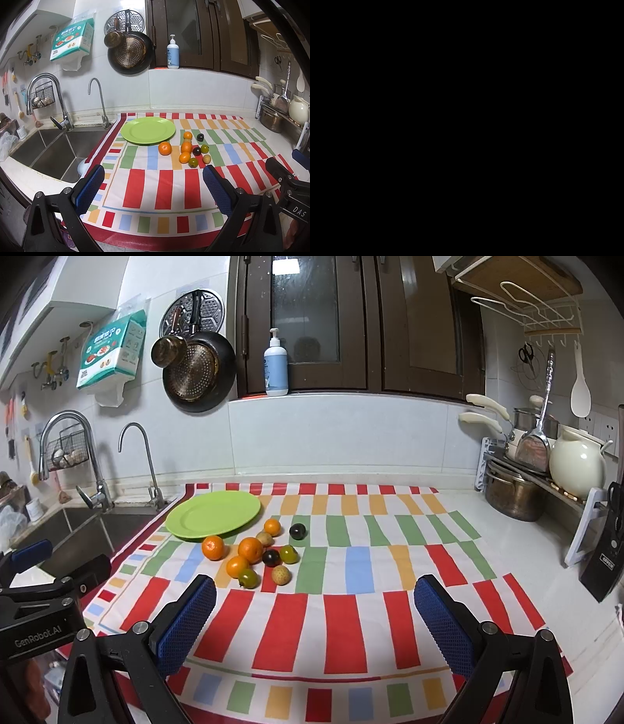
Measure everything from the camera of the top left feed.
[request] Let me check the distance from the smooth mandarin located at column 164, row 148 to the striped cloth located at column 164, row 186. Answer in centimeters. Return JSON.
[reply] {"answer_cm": 11.6}
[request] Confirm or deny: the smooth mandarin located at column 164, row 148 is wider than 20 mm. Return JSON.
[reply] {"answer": true}
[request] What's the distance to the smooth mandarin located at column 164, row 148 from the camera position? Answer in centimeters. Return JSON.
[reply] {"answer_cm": 34.5}
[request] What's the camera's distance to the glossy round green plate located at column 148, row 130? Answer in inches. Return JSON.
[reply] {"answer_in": 19.2}
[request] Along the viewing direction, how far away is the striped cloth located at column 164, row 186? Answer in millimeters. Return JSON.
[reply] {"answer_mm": 259}
